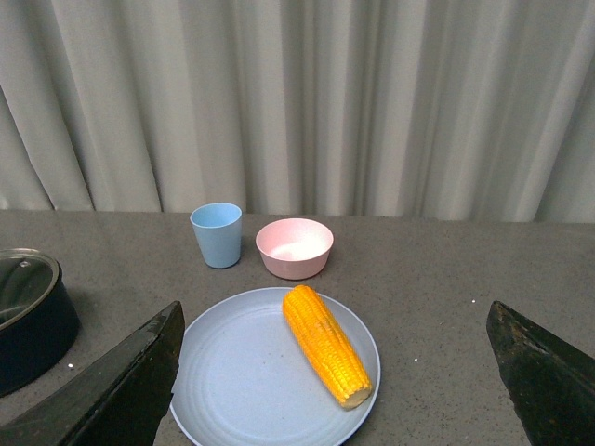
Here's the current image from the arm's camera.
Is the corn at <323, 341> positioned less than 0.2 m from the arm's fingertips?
no
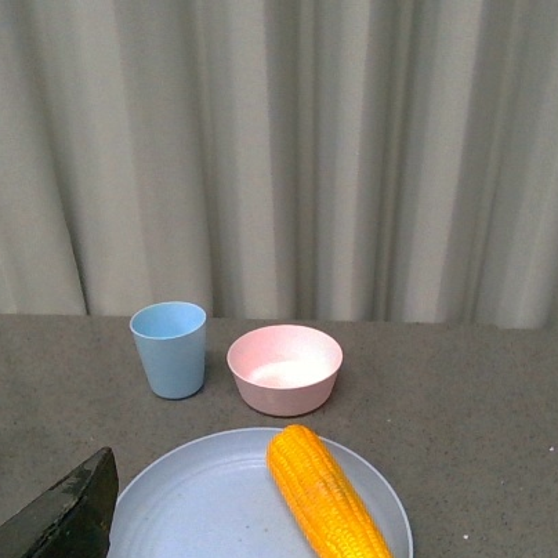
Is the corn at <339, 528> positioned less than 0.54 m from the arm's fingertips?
yes
